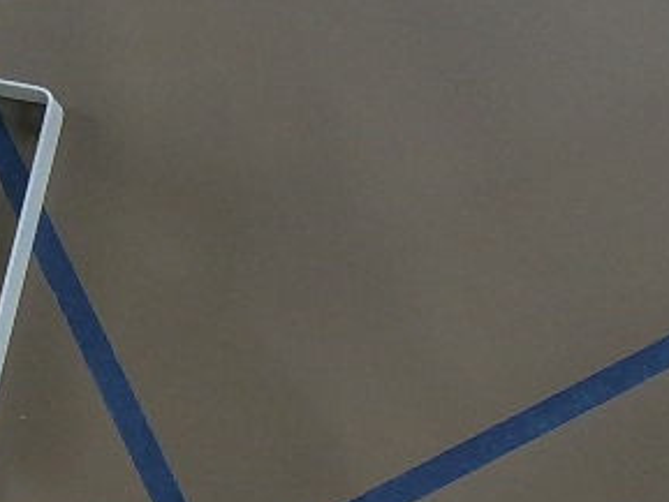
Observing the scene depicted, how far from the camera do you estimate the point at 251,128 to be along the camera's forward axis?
38.1cm

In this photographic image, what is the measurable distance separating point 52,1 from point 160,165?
7.4cm

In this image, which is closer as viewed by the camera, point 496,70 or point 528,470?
point 528,470

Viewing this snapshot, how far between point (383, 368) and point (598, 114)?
0.12 metres

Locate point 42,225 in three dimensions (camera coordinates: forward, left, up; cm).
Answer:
(37.5, 10.1, 0.9)

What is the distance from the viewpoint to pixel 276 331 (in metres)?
0.36

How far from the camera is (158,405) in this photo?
1.179ft

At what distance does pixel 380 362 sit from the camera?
360 mm

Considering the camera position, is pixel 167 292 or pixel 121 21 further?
pixel 121 21

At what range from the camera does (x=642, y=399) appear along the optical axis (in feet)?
1.16

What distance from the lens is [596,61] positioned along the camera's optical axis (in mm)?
382

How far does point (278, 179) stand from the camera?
37.6 centimetres

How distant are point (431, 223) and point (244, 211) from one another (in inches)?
2.55

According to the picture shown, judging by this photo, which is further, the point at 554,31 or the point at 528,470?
the point at 554,31

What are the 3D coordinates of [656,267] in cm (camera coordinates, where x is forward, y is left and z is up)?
(36.4, -10.9, -0.6)

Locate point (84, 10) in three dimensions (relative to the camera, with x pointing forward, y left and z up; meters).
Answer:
(0.394, 0.090, 0.086)

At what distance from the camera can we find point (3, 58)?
39.1cm

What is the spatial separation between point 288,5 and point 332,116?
45mm

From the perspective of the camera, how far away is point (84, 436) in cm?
35.8

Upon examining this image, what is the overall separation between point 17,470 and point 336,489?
10.6cm

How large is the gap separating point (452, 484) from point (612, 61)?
0.16m
